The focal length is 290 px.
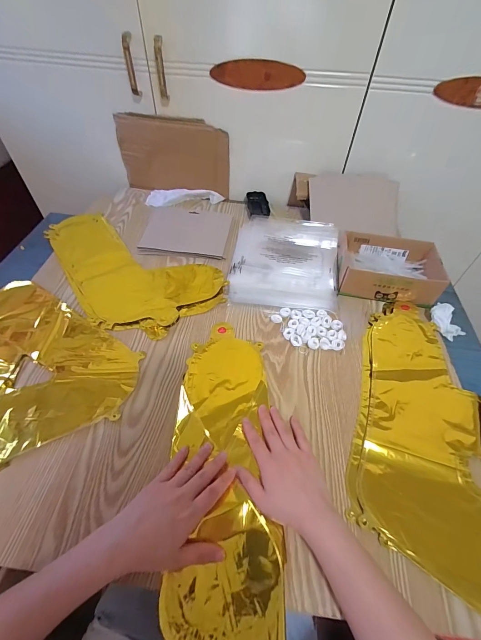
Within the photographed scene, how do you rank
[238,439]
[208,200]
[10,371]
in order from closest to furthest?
[238,439] → [10,371] → [208,200]

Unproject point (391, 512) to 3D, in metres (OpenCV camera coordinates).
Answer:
(0.184, 0.235, 0.358)

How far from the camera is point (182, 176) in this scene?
0.80m

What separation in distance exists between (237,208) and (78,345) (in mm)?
518

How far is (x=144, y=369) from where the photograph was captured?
1.555 feet

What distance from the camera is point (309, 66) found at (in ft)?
2.21

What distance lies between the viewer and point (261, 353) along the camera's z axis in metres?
0.50

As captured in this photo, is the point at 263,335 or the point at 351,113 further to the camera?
the point at 351,113

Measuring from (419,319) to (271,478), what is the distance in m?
0.39

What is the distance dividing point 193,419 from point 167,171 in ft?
2.21

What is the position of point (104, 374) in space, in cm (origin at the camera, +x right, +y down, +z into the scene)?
(-21.6, 8.6, 46.7)

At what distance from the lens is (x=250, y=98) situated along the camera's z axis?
2.152 feet

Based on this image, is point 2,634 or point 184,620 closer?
point 2,634

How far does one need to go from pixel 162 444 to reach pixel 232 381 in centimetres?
13.5

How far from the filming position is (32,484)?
1.208 feet

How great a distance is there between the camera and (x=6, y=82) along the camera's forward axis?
0.82 metres

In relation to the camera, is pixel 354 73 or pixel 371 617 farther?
pixel 354 73

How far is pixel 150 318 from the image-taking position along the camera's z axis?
53.3 cm

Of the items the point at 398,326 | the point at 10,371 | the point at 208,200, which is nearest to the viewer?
the point at 10,371

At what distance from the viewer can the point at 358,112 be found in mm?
661

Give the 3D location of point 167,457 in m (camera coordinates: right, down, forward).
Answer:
(-0.098, 0.184, 0.392)

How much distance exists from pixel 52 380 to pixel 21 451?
10.3 centimetres

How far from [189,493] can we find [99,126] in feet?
4.27
